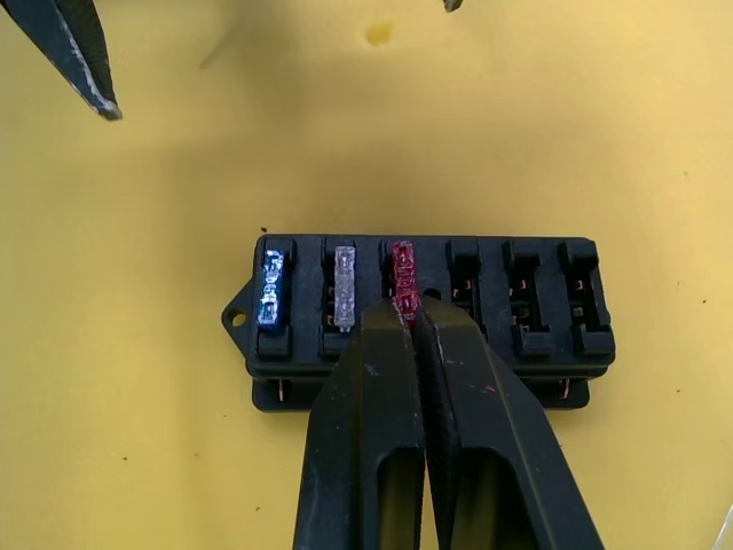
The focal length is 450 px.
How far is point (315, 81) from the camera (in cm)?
16.6
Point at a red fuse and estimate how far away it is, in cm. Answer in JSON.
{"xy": [401, 270], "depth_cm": 10.8}
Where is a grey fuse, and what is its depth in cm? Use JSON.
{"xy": [345, 287], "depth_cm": 11.5}
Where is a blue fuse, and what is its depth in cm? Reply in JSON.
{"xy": [272, 289], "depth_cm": 11.3}
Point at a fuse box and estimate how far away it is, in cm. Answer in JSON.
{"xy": [433, 266], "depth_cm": 12.2}
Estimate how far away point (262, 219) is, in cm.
14.5
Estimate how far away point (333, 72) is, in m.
0.168
